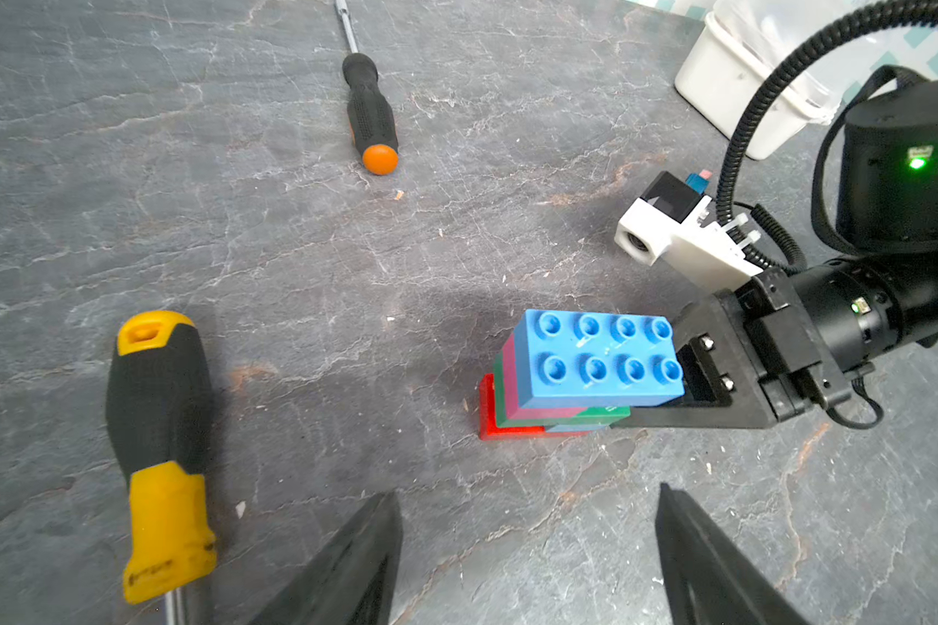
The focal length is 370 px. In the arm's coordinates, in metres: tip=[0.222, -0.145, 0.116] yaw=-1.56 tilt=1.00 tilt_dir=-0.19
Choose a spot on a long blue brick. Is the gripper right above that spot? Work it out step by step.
Long blue brick: at (600, 354)
Going straight down, the gripper lands at: (457, 523)
Error right in the image ≈ 0.036 m
Error up in the image ≈ 0.052 m
Image right, in the arm's axes = (cos(yaw), sin(yaw)) = (cos(-1.56), sin(-1.56)) = (0.011, -1.000)
Image up, in the arm's axes = (-sin(yaw), cos(yaw)) = (1.000, 0.011)
Move = error right × image right + error up × image up = 0.036 × (0.011, -1.000) + 0.052 × (1.000, 0.011) = (0.052, -0.035) m
Goal = tip + move = (0.222, -0.145) + (0.052, -0.035) = (0.274, -0.180) m
Distance to move = √(0.052² + (-0.035)²) = 0.063 m
Lined up (within 0.02 m)? 0.063 ≥ 0.02, so no
